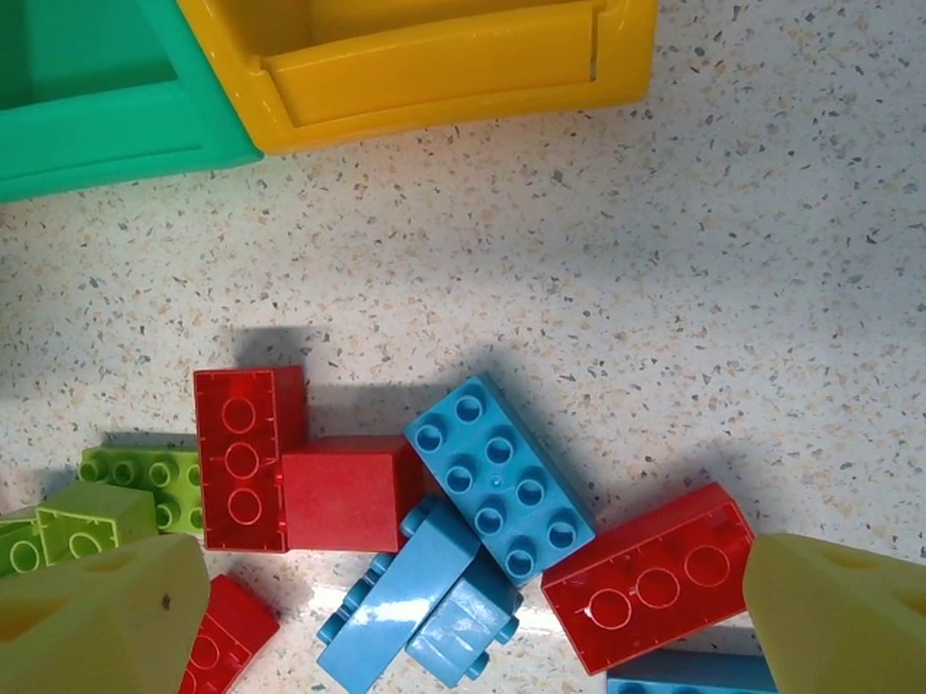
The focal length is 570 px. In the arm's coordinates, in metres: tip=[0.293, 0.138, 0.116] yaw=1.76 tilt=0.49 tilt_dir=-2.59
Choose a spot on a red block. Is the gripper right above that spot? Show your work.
Red block: at (657, 579)
Spot straight below the gripper: (524, 460)
Gap right in the image ~ 0.040 m
Gap up in the image ~ -0.035 m
Image right, in the arm's axes = (cos(yaw), sin(yaw)) = (cos(1.76), sin(1.76)) = (-0.188, 0.982)
Image up, in the arm's axes = (-sin(yaw), cos(yaw)) = (-0.982, -0.188)
Move = gap right * image right + gap up * image up = 0.040 * (-0.188, 0.982) + (-0.035) * (-0.982, -0.188) = (0.027, 0.046) m
New position = tip + move = (0.293, 0.138) + (0.027, 0.046) = (0.320, 0.184) m
Distance to move = sqrt(0.027**2 + 0.046**2) = 0.053 m
Lined up (within 0.02 m)? 0.053 >= 0.02, so no
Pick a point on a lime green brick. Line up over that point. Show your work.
Lime green brick: at (88, 519)
Spot straight below the gripper: (524, 460)
Gap right in the image ~ -0.147 m
Gap up in the image ~ -0.023 m
Image right, in the arm's axes = (cos(yaw), sin(yaw)) = (cos(1.76), sin(1.76)) = (-0.188, 0.982)
Image up, in the arm's axes = (-sin(yaw), cos(yaw)) = (-0.982, -0.188)
Move = gap right * image right + gap up * image up = -0.147 * (-0.188, 0.982) + (-0.023) * (-0.982, -0.188) = (0.050, -0.140) m
New position = tip + move = (0.293, 0.138) + (0.050, -0.140) = (0.343, -0.002) m
Distance to move = sqrt(0.050**2 + (-0.140)**2) = 0.149 m
Already lined up (within 0.02 m)? 0.149 >= 0.02, so no
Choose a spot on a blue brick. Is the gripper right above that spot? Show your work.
Blue brick: at (470, 440)
Spot straight below the gripper: (524, 460)
Gap right in the image ~ -0.017 m
Gap up in the image ~ 0.005 m
Image right, in the arm's axes = (cos(yaw), sin(yaw)) = (cos(1.76), sin(1.76)) = (-0.188, 0.982)
Image up, in the arm's axes = (-sin(yaw), cos(yaw)) = (-0.982, -0.188)
Move = gap right * image right + gap up * image up = -0.017 * (-0.188, 0.982) + 0.005 * (-0.982, -0.188) = (-0.002, -0.018) m
New position = tip + move = (0.293, 0.138) + (-0.002, -0.018) = (0.291, 0.120) m
Distance to move = sqrt((-0.002)**2 + (-0.018)**2) = 0.018 m
Lined up (within 0.02 m)? 0.018 < 0.02, so yes
